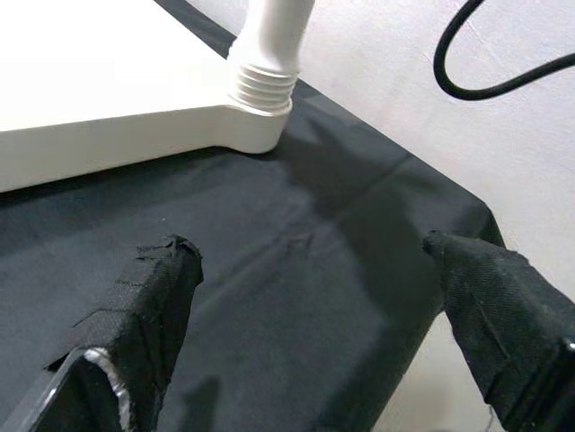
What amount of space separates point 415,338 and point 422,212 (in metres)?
0.14

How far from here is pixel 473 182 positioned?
1.407 ft

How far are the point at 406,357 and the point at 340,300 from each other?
0.181 feet

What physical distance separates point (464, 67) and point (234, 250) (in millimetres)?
326

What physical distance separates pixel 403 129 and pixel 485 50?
118 millimetres

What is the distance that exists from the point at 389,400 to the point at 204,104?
0.762 ft

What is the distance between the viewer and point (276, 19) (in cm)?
24.9

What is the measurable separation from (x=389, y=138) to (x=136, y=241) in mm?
350

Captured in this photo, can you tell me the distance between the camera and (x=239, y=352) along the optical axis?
0.19m

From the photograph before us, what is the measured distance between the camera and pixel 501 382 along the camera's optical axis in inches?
2.79

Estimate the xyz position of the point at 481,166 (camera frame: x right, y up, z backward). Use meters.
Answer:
(0.221, 0.055, -0.418)

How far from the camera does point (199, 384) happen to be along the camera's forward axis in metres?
0.17

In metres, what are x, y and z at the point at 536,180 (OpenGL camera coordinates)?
(0.269, 0.036, -0.392)

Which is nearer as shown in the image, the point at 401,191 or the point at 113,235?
the point at 113,235

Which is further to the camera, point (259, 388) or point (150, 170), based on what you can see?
point (150, 170)

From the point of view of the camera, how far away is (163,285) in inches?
3.04

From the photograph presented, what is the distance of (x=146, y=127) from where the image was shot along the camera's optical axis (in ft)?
0.79

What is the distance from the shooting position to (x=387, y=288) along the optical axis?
25.3 centimetres

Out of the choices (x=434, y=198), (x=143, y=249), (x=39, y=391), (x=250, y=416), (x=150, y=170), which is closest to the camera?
(x=39, y=391)

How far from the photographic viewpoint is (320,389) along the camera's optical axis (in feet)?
0.62

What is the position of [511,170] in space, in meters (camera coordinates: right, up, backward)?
(0.247, 0.048, -0.402)

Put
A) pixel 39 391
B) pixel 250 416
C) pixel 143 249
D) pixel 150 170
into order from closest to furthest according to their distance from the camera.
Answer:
1. pixel 39 391
2. pixel 143 249
3. pixel 250 416
4. pixel 150 170

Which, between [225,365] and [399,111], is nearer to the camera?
[225,365]
